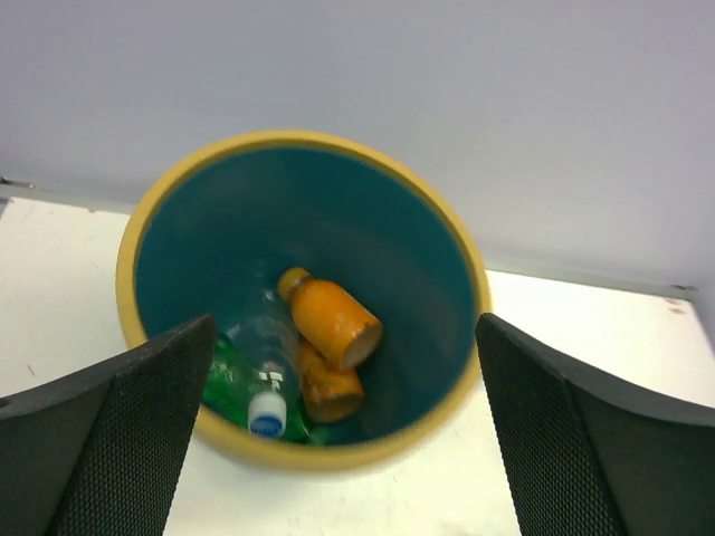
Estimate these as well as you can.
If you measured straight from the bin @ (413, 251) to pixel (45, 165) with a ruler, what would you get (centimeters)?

47.5 cm

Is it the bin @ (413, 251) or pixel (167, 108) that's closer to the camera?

The bin @ (413, 251)

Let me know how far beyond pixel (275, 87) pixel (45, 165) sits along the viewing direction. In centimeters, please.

8.3 cm

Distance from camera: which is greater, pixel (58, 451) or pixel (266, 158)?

Pixel (266, 158)

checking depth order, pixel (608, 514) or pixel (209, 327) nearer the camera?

Pixel (608, 514)

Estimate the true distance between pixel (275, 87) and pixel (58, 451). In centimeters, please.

42.7 cm

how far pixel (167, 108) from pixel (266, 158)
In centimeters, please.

21.1 cm

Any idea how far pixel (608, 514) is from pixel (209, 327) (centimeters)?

13.1 cm

